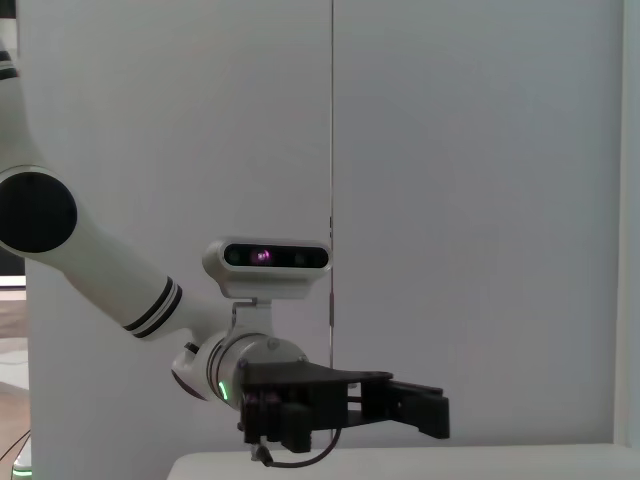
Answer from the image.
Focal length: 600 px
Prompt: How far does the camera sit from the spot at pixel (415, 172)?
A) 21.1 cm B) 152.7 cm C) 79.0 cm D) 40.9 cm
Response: C) 79.0 cm

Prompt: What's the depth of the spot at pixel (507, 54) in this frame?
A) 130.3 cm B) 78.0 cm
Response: B) 78.0 cm

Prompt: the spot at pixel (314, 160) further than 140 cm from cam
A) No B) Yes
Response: A) No

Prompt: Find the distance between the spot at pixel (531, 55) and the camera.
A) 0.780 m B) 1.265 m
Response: A) 0.780 m

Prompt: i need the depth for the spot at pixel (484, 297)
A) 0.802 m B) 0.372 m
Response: A) 0.802 m

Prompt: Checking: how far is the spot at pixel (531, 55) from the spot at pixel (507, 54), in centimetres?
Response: 3.1 cm

